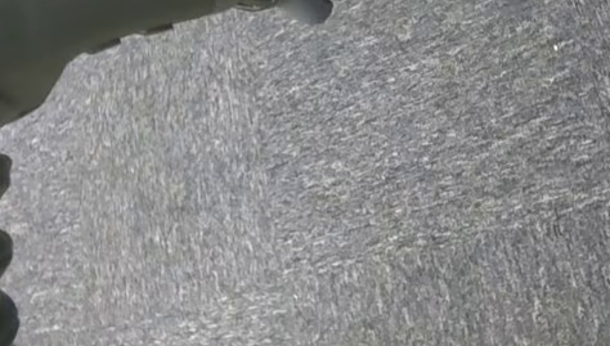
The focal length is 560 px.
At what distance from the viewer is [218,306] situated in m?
1.015

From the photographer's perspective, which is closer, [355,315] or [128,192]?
[355,315]

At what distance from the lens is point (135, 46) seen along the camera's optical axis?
47.54 inches

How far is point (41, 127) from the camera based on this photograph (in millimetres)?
1435

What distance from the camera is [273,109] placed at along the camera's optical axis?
3.117 ft

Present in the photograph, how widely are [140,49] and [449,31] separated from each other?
27.58 inches

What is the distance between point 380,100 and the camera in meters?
0.810

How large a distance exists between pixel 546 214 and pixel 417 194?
0.182 meters

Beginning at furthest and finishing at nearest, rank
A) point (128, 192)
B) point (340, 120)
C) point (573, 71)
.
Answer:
point (128, 192) > point (340, 120) > point (573, 71)

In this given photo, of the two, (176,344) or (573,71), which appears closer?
(573,71)

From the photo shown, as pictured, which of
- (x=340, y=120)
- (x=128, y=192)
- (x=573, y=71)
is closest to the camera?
(x=573, y=71)

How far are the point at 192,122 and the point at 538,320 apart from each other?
2.320ft

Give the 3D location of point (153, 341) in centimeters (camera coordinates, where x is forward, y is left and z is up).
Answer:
(112.6, 27.6, -31.5)

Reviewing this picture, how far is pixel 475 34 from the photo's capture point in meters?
0.713

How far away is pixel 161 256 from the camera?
1.121 meters

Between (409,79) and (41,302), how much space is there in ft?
3.440

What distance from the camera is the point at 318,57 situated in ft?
2.925

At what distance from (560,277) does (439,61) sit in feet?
1.069

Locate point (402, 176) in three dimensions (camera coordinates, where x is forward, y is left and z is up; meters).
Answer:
(0.780, -0.139, -0.005)

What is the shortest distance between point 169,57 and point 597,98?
81.3 centimetres

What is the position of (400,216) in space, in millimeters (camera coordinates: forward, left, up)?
(780, -137, -62)

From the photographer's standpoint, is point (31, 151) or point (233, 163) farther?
point (31, 151)

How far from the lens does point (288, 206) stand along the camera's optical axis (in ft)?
3.012
